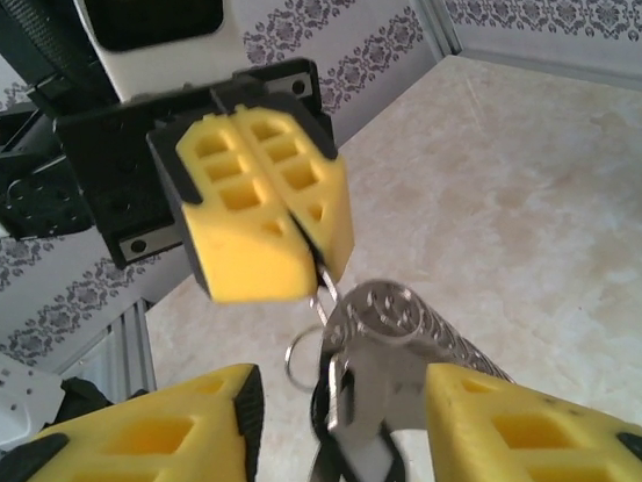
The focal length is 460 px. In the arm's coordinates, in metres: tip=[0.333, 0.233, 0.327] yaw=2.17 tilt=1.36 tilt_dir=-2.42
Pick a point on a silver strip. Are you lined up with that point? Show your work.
Silver strip: pixel (160, 238)
Spot straight below the gripper: (404, 444)
Offset right in the picture ≈ -0.084 m
Offset up in the picture ≈ 0.089 m
Picture right, in the arm's axes = (cos(yaw), sin(yaw)) = (cos(2.17), sin(2.17)) = (-0.564, 0.826)
Picture up, in the arm's axes = (-sin(yaw), cos(yaw)) = (-0.826, -0.564)
Move = offset right · picture right + offset up · picture up = -0.084 · (-0.564, 0.826) + 0.089 · (-0.826, -0.564) = (-0.026, -0.120) m
New position = tip + move = (0.333, 0.233) + (-0.026, -0.120) = (0.307, 0.113) m
Distance to move = √((-0.026)² + (-0.120)²) = 0.123 m
Lined up (within 0.02 m)? 0.123 ≥ 0.02, so no
